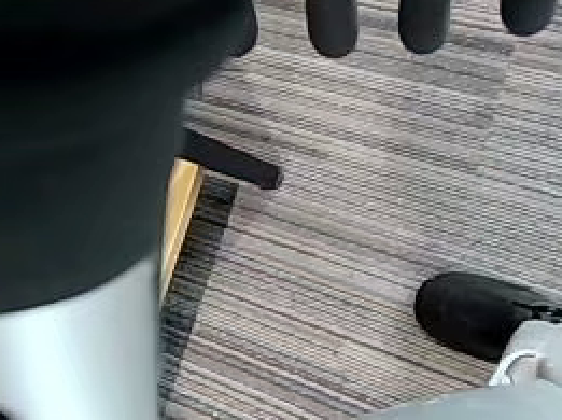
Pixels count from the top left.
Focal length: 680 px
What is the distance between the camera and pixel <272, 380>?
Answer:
24.9 in
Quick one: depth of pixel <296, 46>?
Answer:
26.4 in
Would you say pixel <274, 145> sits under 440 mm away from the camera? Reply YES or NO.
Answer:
NO
